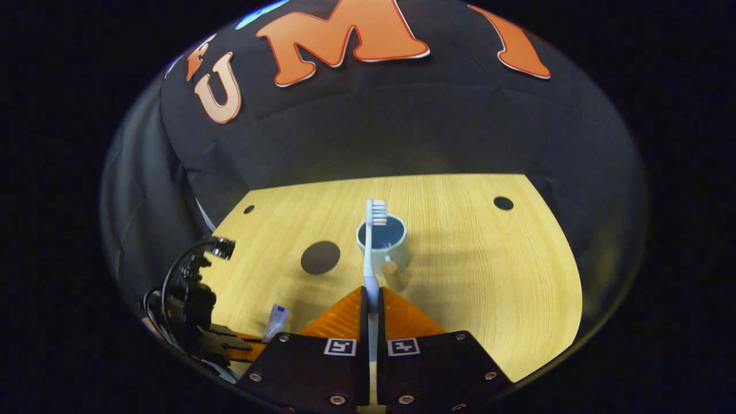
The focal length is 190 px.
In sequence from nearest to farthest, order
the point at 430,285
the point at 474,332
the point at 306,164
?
the point at 474,332 → the point at 430,285 → the point at 306,164

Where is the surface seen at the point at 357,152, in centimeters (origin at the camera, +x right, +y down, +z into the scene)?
(-3.3, -19.5, 51.2)

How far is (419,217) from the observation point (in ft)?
1.353

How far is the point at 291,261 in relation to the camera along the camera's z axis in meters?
0.404

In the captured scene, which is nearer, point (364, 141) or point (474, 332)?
point (474, 332)

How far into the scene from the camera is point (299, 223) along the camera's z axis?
1.646 feet

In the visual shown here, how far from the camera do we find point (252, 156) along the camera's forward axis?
22.24 inches

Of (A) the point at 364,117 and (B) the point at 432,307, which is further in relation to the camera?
(A) the point at 364,117

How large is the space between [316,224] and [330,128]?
0.305m

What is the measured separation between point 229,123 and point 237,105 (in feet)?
0.305

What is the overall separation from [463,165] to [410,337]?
1.721ft

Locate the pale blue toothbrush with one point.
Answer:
(369, 263)

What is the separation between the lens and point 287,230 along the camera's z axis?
49.2cm

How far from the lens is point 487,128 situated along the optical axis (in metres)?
0.359

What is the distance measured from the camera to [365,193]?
1.740ft

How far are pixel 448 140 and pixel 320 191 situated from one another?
1.427ft

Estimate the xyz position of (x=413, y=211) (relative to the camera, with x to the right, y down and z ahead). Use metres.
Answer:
(0.107, -0.001, 0.432)

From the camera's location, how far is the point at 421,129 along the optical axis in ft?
1.362
